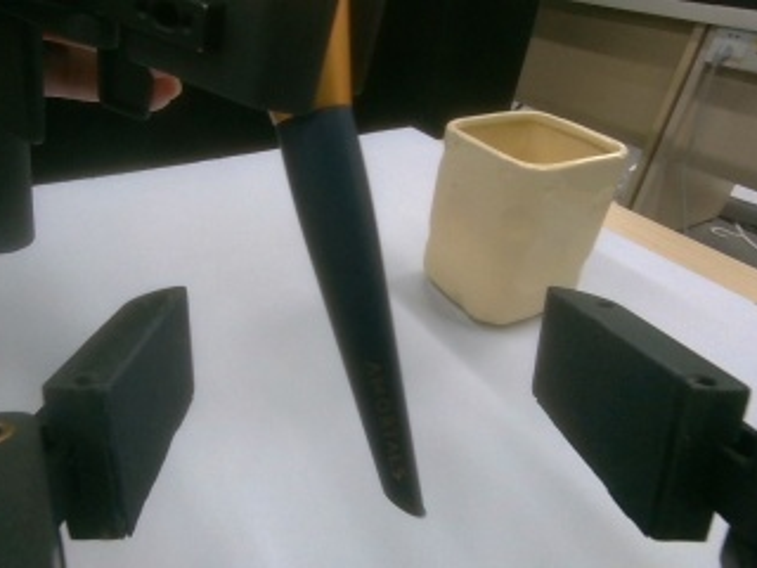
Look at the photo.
Q: The cup — how wide is it in reality? Roughly is fine.
A: 10 cm
Q: Let me check the distance from the cup at pixel column 523, row 218 to the dark tapered handle at pixel column 353, row 297. Roughly is fine.
A: 20 cm
Q: What is the true length of the cup, not its size in pixels? Roughly is fine.
A: 14 cm
